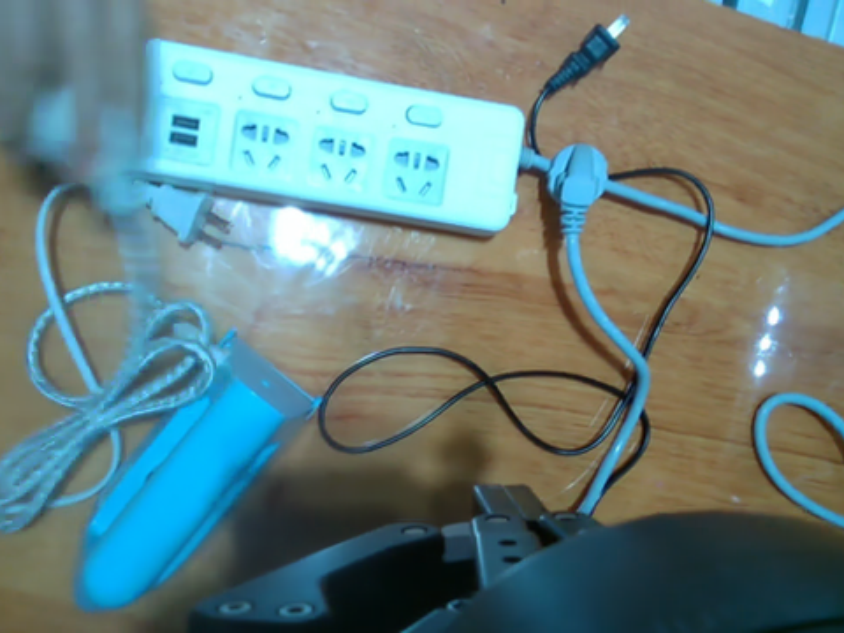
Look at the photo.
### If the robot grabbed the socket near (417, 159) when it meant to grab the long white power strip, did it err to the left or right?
Right

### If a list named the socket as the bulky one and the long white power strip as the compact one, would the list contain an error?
Yes

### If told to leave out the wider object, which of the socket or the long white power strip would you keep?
The socket

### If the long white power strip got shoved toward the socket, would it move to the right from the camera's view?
Yes

